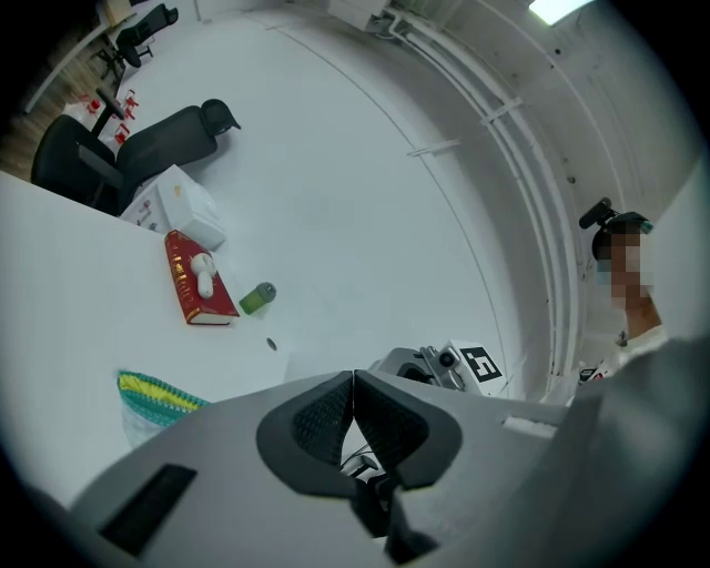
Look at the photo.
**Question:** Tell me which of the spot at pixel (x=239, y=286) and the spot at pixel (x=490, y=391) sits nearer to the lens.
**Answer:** the spot at pixel (x=490, y=391)

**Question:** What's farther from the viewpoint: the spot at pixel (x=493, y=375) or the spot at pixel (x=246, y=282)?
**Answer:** the spot at pixel (x=246, y=282)

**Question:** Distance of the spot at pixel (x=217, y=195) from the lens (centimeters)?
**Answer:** ~68.5 centimeters

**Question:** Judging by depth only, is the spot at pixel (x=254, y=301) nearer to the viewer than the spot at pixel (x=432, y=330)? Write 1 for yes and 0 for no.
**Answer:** 1

